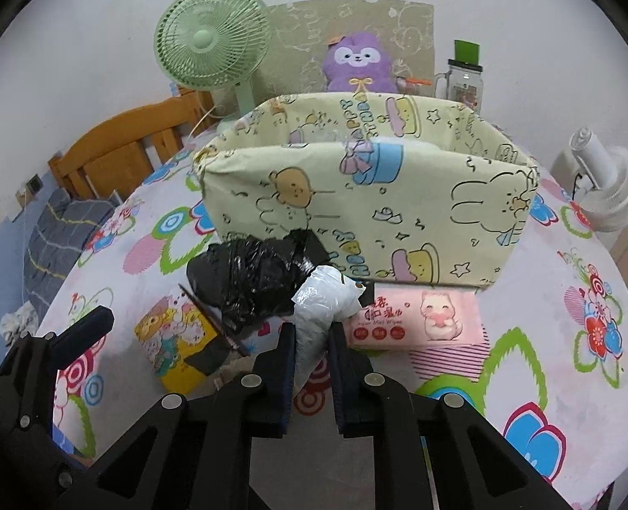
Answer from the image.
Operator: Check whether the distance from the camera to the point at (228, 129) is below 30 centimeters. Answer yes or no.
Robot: yes
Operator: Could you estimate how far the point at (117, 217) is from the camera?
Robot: 29.5 centimeters
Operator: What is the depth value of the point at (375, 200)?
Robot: 12.3 centimeters
